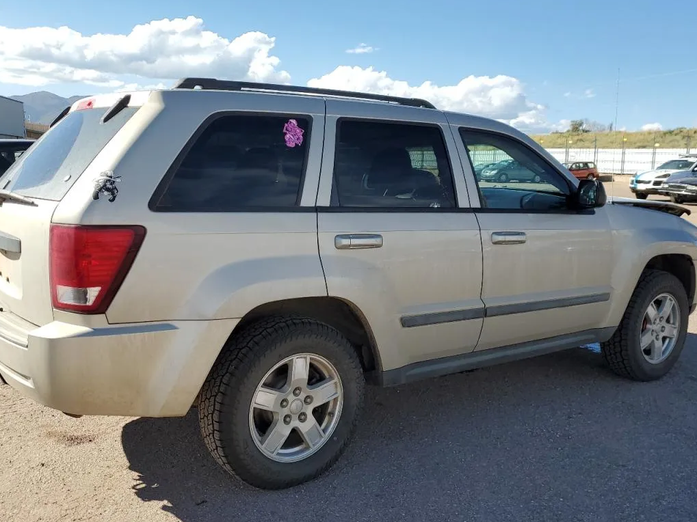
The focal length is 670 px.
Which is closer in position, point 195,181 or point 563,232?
point 195,181

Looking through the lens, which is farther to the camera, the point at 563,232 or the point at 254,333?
the point at 563,232

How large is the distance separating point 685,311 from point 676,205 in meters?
0.87

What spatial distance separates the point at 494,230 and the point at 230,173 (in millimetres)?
1620

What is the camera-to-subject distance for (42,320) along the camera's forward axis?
2.89 meters

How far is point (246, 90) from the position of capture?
3409 millimetres

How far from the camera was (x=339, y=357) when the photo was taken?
11.1 feet

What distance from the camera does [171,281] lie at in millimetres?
2860

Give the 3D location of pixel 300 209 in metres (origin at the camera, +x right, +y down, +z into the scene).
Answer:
(-0.23, -0.25, 3.25)

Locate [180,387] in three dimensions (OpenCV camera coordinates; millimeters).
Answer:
(-738, 559, 2953)

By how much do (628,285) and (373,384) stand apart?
6.94ft

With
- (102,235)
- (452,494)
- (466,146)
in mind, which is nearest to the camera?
(102,235)

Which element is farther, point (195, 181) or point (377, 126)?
point (377, 126)

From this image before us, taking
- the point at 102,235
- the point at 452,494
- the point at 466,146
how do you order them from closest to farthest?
the point at 102,235
the point at 452,494
the point at 466,146

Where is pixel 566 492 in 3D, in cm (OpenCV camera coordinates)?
(107, 114, 330)

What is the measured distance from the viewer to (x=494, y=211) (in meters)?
3.99

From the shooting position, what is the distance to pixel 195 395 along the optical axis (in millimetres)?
3021

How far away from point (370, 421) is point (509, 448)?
0.85 metres

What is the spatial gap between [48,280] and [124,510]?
1.11 m

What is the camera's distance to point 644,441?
394 cm

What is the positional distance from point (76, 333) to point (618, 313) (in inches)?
141

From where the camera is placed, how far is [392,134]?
373 centimetres

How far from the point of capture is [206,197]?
302cm
